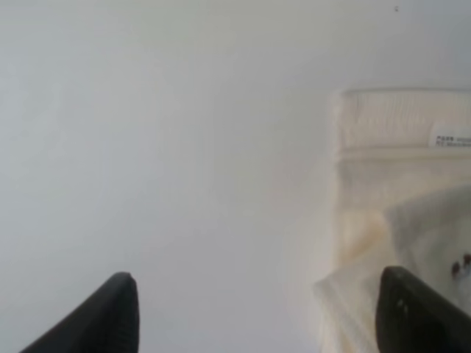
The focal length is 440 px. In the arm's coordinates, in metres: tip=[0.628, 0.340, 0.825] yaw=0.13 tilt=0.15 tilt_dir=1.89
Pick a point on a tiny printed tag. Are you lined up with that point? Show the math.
Tiny printed tag: pixel (450, 137)
Where the gripper would land: (251, 200)
Error right in the picture: about 0.084 m
Error up in the picture: about 0.029 m
Picture right, in the arm's axes = (cos(yaw), sin(yaw)) = (cos(0.13), sin(0.13)) = (0.992, 0.130)
Picture up, in the arm's axes = (-sin(yaw), cos(yaw)) = (-0.130, 0.992)
Move = error right * picture right + error up * picture up = 0.084 * (0.992, 0.130) + 0.029 * (-0.130, 0.992) = (0.080, 0.040) m
Goal = tip + move = (0.628, 0.340) + (0.080, 0.040) = (0.708, 0.380) m
Distance to move = sqrt(0.080^2 + 0.040^2) = 0.089 m
Lined up (within 0.02 m)? 0.089 >= 0.02, so no
